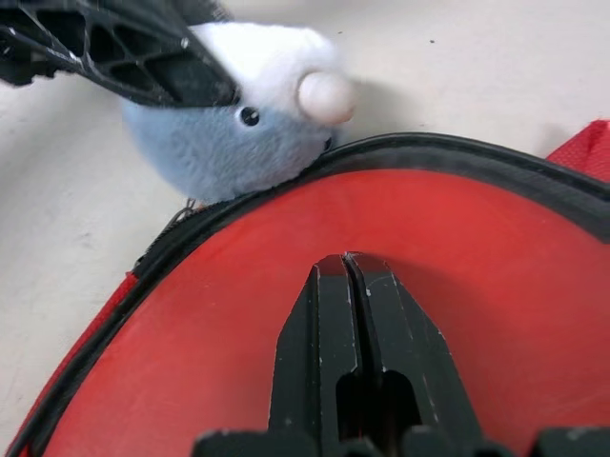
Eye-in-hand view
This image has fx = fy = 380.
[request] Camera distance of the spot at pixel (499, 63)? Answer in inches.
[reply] Roughly 6.1 in from the viewpoint.
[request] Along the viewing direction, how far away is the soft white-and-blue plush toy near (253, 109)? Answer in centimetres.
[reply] I'd say 11.1 cm.
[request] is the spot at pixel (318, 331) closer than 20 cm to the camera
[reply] Yes.
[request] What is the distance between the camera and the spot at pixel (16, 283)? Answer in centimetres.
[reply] 16.6 cm, roughly.
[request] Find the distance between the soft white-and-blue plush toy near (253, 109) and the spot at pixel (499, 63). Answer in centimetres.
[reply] About 11.2 cm.
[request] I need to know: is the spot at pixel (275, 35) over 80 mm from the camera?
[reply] Yes.
